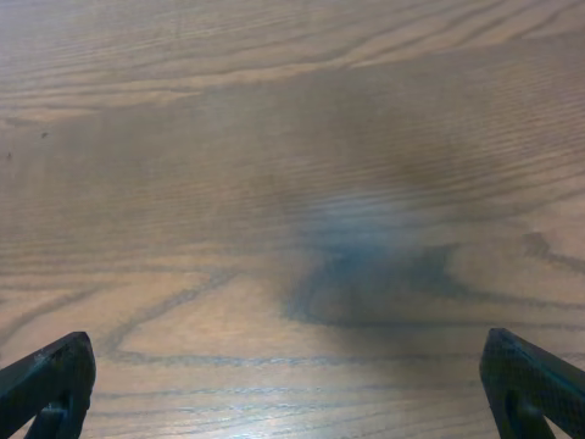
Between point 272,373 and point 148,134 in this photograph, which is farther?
point 148,134

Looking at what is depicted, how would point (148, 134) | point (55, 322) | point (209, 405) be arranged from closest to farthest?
point (209, 405)
point (55, 322)
point (148, 134)

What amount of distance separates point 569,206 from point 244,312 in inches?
9.56

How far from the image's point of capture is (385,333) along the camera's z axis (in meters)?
0.263

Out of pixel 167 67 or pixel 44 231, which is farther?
pixel 167 67

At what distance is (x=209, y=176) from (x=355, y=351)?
0.592 ft

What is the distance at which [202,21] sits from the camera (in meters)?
0.410

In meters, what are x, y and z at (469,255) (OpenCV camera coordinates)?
(0.123, 0.025, 0.277)

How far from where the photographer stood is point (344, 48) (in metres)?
0.370

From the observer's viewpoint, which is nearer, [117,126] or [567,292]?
[567,292]

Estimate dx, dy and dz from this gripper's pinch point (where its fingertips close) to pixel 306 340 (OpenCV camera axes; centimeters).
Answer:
(1.2, 4.7, 17.2)

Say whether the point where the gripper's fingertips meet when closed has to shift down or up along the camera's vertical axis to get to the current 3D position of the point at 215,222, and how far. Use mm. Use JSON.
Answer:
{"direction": "up", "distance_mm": 32}

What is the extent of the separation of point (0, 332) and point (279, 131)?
27.2 centimetres

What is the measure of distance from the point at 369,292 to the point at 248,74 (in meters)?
0.231

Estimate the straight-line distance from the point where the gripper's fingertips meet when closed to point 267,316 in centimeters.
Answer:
18.5

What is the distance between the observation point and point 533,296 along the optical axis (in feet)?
0.857

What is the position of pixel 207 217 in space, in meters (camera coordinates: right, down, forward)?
(-0.068, -0.002, 0.315)

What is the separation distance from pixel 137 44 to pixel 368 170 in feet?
0.926

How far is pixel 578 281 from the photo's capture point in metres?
0.262

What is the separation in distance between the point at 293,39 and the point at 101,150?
0.687 feet

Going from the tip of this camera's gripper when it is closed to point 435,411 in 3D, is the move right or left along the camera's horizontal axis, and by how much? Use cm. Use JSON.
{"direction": "right", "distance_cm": 8.9}

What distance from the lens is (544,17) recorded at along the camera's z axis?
1.164 feet

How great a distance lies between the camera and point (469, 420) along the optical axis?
9.32 inches

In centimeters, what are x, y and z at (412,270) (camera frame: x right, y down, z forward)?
(8.4, 3.5, 27.8)

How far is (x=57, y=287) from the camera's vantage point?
12.01 inches

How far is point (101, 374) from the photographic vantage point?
273 mm

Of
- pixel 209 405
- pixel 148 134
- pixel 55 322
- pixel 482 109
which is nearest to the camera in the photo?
pixel 209 405
